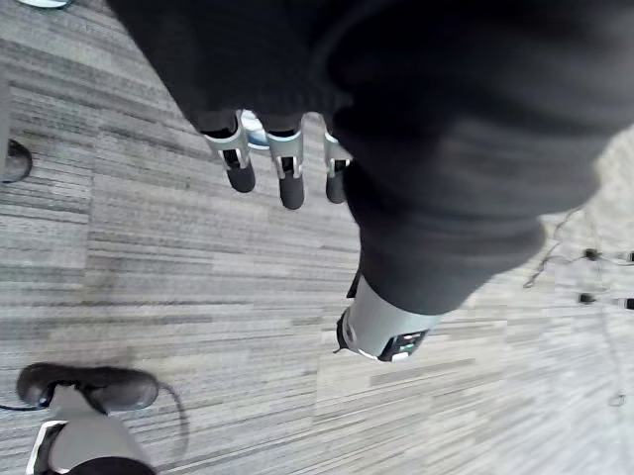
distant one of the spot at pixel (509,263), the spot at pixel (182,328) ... the spot at pixel (182,328)
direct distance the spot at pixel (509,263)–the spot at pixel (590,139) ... 2 inches
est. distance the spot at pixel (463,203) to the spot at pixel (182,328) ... 24 inches
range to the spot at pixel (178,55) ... 3 inches
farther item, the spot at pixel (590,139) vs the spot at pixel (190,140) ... the spot at pixel (190,140)
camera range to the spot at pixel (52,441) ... 12 inches
